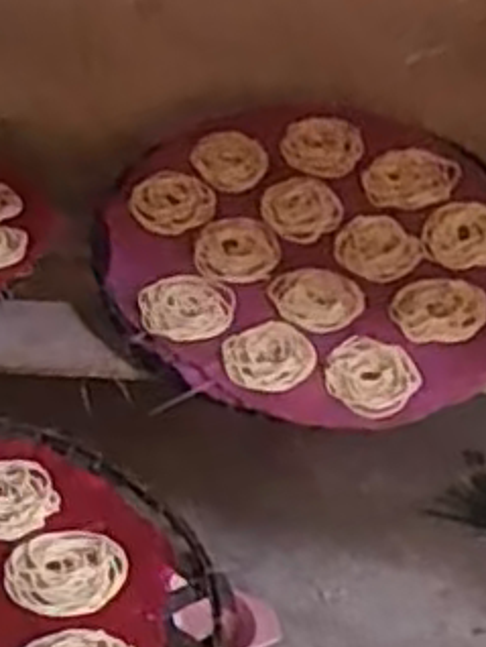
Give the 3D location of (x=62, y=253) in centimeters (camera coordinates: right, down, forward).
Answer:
(-15.0, -5.8, 100.4)

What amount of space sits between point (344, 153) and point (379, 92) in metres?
0.21

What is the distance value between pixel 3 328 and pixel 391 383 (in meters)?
0.30

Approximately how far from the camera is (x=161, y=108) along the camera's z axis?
1323mm

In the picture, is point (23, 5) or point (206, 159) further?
point (23, 5)

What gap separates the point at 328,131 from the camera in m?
1.11

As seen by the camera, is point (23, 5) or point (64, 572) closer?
point (64, 572)

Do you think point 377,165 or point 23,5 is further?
point 23,5

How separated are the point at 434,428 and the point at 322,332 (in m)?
0.47

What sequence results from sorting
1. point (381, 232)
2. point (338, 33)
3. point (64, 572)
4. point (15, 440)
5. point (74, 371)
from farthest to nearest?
point (338, 33) > point (381, 232) > point (74, 371) > point (15, 440) > point (64, 572)

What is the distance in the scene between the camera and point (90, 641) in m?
0.63

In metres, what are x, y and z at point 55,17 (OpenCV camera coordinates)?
(-0.190, -0.306, 1.257)

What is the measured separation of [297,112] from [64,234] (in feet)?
0.82

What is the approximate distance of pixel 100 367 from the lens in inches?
36.70

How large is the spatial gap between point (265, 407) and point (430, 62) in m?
0.52

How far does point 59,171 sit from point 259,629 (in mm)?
565

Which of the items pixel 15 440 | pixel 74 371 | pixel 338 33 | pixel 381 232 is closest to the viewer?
pixel 15 440

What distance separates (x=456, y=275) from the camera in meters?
1.00

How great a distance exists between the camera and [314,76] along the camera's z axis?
127.5 centimetres

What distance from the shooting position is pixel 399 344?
0.94m

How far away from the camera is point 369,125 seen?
44.70 inches

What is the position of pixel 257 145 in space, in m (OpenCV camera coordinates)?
(0.011, -0.153, 1.091)

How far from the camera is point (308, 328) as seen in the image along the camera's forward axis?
95.2 cm
